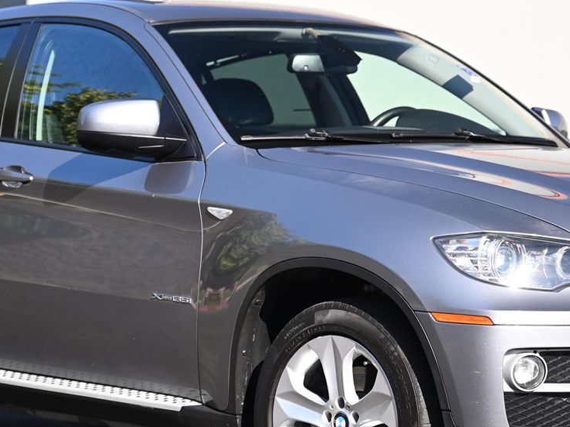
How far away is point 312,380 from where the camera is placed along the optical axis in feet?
18.4

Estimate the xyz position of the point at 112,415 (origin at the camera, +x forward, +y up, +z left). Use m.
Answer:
(6.14, -0.72, 0.61)

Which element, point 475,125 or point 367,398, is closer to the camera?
point 367,398

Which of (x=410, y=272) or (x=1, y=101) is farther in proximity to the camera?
(x=1, y=101)

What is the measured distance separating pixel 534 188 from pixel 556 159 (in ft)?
2.20

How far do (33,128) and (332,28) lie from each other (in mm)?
1256

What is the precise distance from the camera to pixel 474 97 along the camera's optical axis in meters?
6.96

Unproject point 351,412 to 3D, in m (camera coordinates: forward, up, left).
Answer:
(5.45, -0.62, -0.21)

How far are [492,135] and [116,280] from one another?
5.10 feet

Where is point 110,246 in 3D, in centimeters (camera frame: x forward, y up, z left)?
(611, -11, 61)

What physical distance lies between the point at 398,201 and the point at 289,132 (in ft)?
2.79

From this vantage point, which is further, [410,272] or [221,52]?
[221,52]

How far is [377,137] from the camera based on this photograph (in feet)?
20.3

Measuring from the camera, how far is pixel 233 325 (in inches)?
226

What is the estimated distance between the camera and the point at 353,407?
5.44m

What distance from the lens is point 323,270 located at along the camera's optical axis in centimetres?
566

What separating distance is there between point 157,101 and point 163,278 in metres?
0.68

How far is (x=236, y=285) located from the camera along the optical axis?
18.7 feet

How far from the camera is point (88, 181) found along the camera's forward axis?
6.23 metres

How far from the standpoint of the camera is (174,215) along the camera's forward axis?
5.94m

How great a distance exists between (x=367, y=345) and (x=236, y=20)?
182cm
